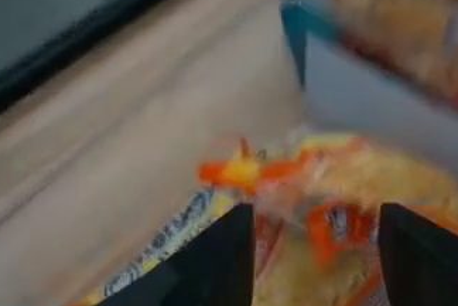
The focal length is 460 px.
Horizontal alignment with the orange-yellow packets at (x=337, y=194) requires moving which way, left or right? -> For the orange-yellow packets at (x=337, y=194), it's right.
After going 0.2 m forward, am I still short of the orange-yellow packets at (x=337, y=194)? -> No.
